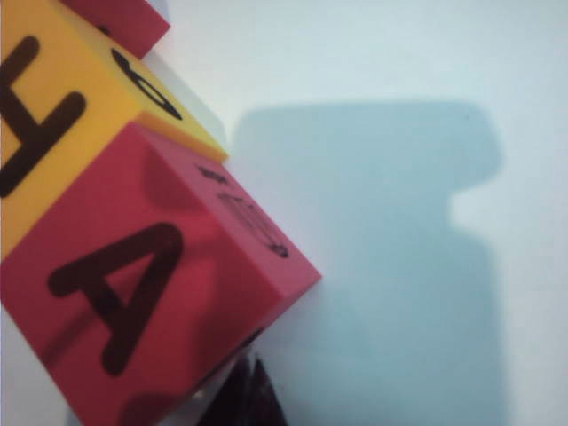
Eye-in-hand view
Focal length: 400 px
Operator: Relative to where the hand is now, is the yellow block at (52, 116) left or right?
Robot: left
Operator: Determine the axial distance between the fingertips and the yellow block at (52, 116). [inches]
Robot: 1.0
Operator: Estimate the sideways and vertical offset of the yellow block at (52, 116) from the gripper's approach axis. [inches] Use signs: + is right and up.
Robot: [-1.8, 2.1]
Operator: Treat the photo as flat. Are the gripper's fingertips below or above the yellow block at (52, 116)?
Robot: below
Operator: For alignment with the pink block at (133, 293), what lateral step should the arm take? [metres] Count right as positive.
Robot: -0.023
